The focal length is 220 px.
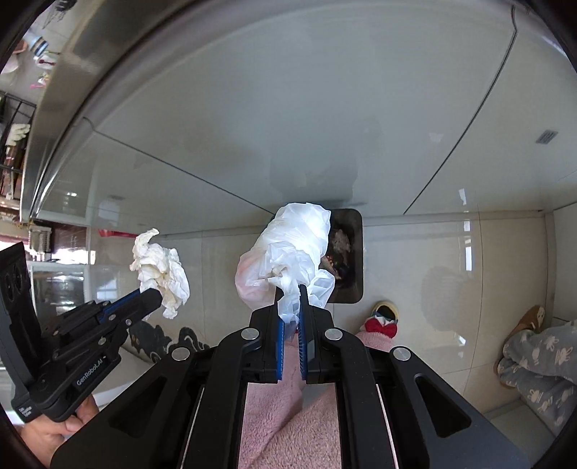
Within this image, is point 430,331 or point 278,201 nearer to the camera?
point 278,201

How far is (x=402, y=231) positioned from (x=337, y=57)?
2.253ft

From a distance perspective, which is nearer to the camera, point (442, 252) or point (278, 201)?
point (278, 201)

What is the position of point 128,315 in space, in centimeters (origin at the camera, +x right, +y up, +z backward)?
(-12.9, -6.3, -13.8)

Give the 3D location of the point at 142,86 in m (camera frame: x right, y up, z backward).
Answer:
(-0.097, 0.100, -0.097)

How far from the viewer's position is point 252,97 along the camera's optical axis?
0.137 metres

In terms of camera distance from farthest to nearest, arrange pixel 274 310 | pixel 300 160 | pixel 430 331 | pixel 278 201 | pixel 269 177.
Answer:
pixel 430 331, pixel 278 201, pixel 269 177, pixel 300 160, pixel 274 310

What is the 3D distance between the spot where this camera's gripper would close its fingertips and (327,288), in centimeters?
2.9

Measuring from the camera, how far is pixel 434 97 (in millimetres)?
120

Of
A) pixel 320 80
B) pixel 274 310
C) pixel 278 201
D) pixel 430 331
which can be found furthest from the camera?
pixel 430 331

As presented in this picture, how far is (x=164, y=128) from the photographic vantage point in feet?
0.513

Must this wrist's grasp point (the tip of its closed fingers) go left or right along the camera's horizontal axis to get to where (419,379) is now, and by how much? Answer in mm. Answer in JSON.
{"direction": "right", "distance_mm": 39}

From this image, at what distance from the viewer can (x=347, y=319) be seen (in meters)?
0.718

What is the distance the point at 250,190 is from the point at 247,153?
0.459 ft

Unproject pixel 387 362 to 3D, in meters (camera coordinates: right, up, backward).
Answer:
(0.033, -0.042, -0.060)

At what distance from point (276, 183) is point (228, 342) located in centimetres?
29.9

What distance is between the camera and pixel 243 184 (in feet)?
1.102

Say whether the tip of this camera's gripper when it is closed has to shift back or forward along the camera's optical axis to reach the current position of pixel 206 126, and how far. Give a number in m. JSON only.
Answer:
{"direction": "forward", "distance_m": 0.040}

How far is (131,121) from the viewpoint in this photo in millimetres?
132

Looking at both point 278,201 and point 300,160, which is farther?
point 278,201

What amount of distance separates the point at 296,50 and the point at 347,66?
0.035m

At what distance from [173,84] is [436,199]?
539 mm

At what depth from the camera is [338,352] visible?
65 millimetres

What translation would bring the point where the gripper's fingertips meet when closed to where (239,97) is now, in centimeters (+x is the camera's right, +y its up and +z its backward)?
(-3.6, 13.8, -0.6)

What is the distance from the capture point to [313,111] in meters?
0.159

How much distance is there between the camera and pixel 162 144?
184 mm

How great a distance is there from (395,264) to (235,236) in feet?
1.952
